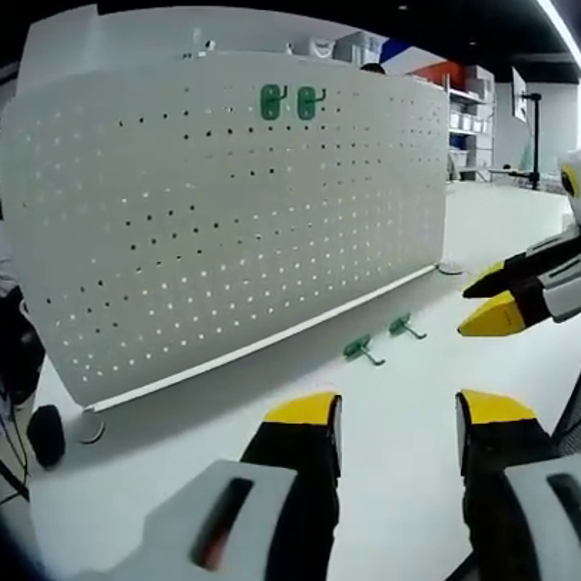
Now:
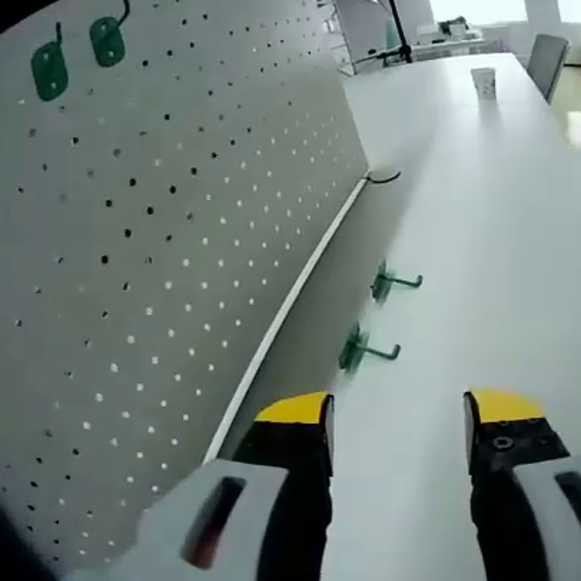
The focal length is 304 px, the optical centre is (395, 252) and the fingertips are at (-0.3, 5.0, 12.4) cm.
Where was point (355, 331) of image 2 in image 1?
[365, 339]
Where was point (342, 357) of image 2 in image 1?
[347, 348]
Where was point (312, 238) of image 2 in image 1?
[364, 287]
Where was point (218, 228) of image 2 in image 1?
[306, 245]
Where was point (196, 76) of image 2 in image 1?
[350, 148]
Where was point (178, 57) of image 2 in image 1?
[342, 132]
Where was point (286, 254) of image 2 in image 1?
[340, 286]
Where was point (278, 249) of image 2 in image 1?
[336, 280]
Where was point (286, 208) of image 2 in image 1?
[357, 259]
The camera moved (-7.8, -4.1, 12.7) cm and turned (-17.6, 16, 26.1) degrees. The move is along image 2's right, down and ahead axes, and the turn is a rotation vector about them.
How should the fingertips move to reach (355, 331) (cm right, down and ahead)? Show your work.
Same point in image 1: (365, 339)
Lens distortion: small
Corrected for the turn = (365, 339) rotated by (17.6, -16, -26.1) degrees = (302, 272)
Shift in y = 272 − 331 = -59 px
Pixels from centre = 272 − 252 = 20 px
Depth = (focal length × move down − pixels from centre × move ahead) ÷ shift = (304 × (-4.1) − 20 × 12.7) ÷ (-59) = (-1246.4 − 254) ÷ (-59) = -1500.4 ÷ (-59) = 25.4 cm
Right of the camera ≈ -3.4 cm
Down from the camera ≈ 6.8 cm
From the fingertips = (right, down, depth) − fingertips = (-3.4, 6.8, 25.4) − (-0.3, 5.0, 12.4) = (-3.1, 1.8, 13.0) cm
Is that point where the fingertips would close? no
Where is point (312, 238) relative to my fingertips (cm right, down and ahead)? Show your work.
Same point in image 1: (364, 287)
Lens distortion: too large to triangulate
Estimated depth ≈ 35.8 cm
Right of the camera ≈ -10.0 cm
Down from the camera ≈ -1.7 cm
From the fingertips = (right, down, depth) − fingertips = (-10.0, -1.7, 35.8) − (-0.3, 5.0, 12.4) = (-9.7, -6.7, 23.4) cm
Is that point where the fingertips would close? no
